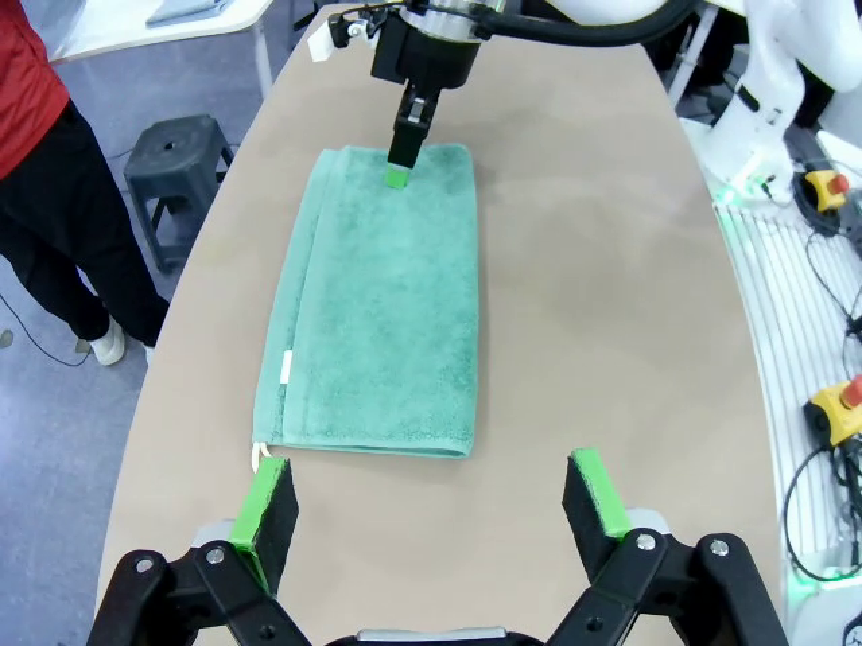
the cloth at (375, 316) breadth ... 18.5 cm
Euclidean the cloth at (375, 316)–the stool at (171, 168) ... 106.6 cm
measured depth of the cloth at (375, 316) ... 43.3 cm
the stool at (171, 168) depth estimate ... 115.6 cm
